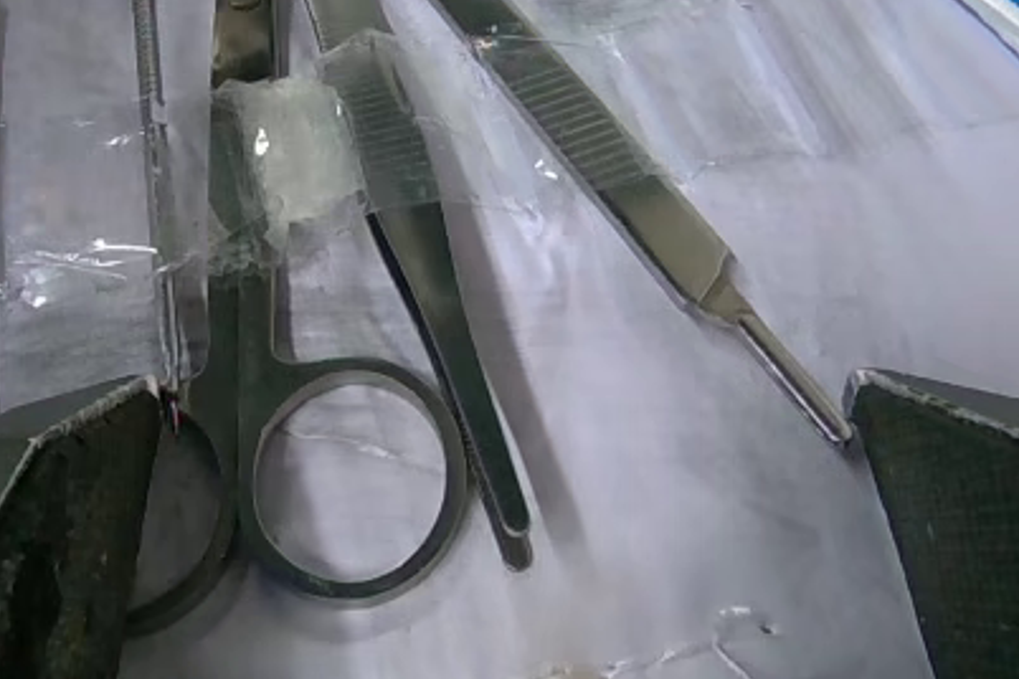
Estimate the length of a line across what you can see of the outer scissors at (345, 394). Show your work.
Actual size ~ 2.6 cm
Endpoints: (202, 371), (450, 411)
Apparent size = sqrt((450 - 202)**2 + (411 - 371)**2) = 251 px
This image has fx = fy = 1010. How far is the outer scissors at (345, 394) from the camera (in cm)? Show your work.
Distance = focal length * actual size / apparent size = 1010 * 2.6 / 251 = 10.5 cm
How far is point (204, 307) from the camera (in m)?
0.108
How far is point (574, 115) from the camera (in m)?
0.122
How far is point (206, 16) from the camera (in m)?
0.134
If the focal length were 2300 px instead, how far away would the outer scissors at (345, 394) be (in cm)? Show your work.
Distance = focal length * actual size / apparent size = 2300 * 2.6 / 251 = 23.8 cm
